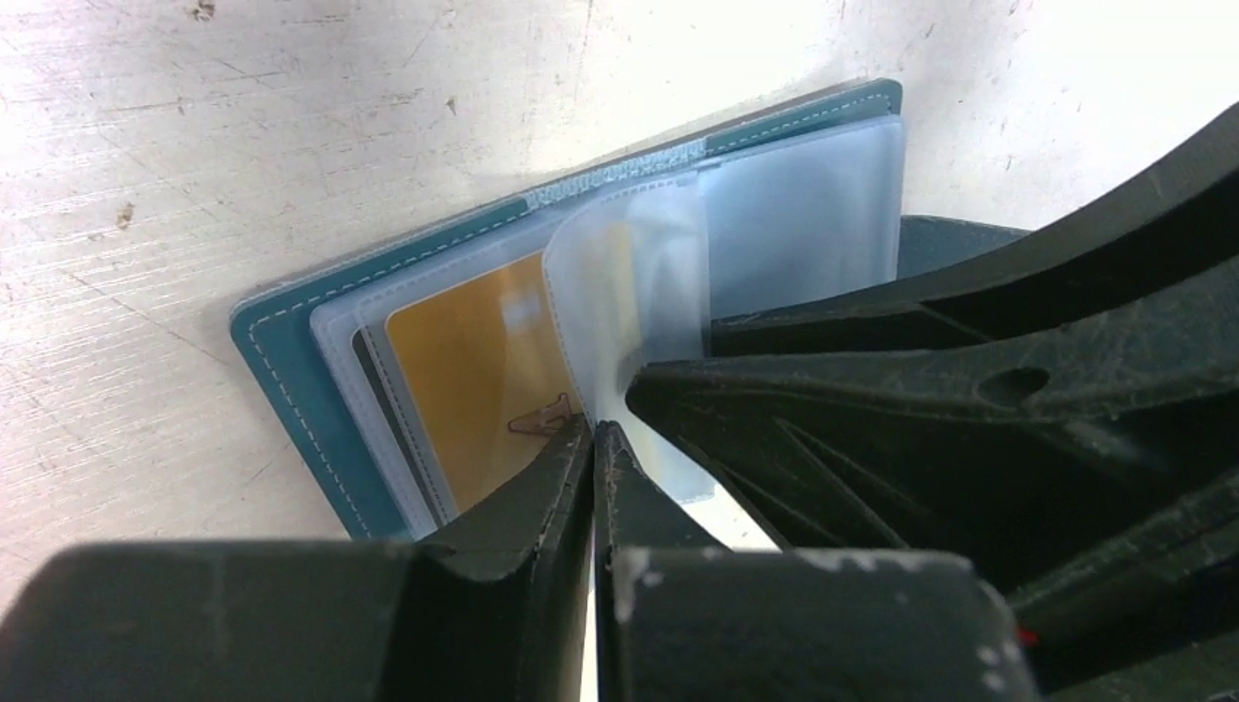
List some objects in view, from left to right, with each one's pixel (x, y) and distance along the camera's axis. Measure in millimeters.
- teal card wallet: [271, 329]; 112 mm
- orange card: [482, 366]; 136 mm

